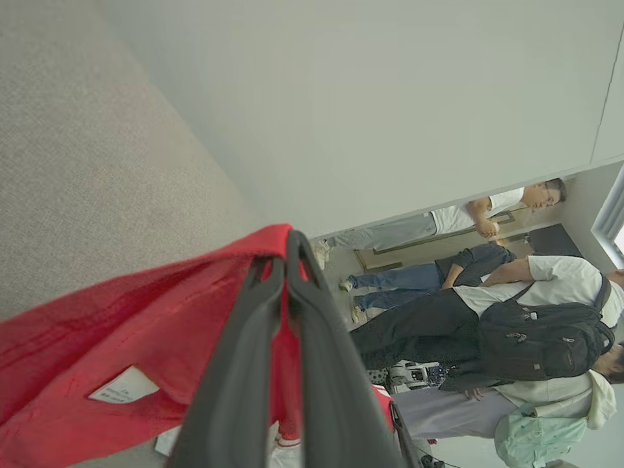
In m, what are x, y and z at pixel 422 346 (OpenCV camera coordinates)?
(0.523, 0.537, 1.598)

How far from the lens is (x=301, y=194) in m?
0.951

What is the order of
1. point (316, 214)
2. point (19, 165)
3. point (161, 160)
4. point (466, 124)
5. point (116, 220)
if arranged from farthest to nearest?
point (316, 214) → point (466, 124) → point (161, 160) → point (116, 220) → point (19, 165)

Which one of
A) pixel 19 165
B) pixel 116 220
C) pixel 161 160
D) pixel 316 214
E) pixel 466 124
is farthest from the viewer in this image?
pixel 316 214

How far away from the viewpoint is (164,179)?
0.340m

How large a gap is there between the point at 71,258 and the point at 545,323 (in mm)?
1552

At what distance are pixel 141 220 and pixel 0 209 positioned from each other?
120 millimetres

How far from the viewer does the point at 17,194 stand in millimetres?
191

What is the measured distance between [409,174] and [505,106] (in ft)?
0.821

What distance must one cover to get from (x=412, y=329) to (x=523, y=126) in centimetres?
110.5

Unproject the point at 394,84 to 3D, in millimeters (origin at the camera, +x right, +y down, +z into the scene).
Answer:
(178, -324, 702)

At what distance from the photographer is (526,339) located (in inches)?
51.84

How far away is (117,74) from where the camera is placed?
30.7 centimetres

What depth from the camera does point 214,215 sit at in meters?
0.431

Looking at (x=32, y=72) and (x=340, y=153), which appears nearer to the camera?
(x=32, y=72)

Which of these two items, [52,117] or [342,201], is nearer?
[52,117]

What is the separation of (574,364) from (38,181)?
160.6cm

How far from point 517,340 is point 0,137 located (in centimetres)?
160.4

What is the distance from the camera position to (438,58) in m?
0.661

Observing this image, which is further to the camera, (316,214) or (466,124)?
(316,214)

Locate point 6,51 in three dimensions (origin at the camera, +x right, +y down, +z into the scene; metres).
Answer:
(-0.225, -0.136, 0.197)

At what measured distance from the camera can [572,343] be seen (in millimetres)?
1229

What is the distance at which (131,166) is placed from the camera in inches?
11.60
